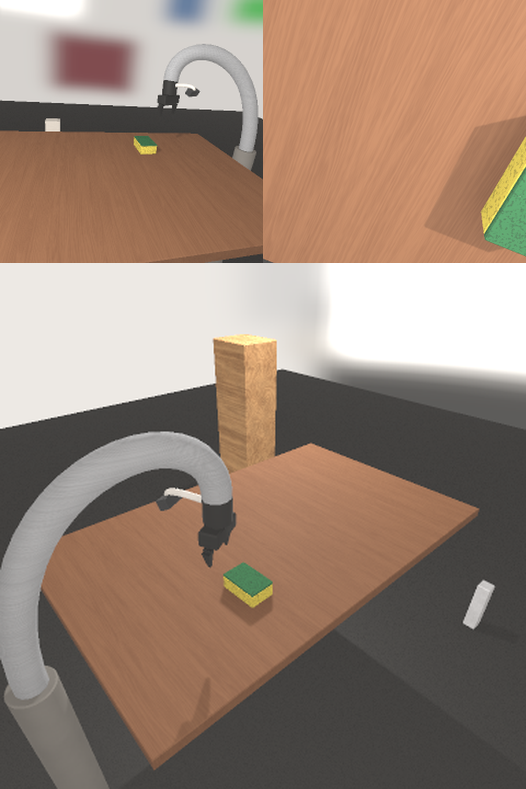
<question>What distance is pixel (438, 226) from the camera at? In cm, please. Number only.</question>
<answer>29.5</answer>
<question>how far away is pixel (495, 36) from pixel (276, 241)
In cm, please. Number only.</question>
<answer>27.1</answer>
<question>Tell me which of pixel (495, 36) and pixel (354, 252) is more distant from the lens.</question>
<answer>pixel (354, 252)</answer>
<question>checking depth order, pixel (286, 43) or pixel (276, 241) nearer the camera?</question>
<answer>pixel (286, 43)</answer>
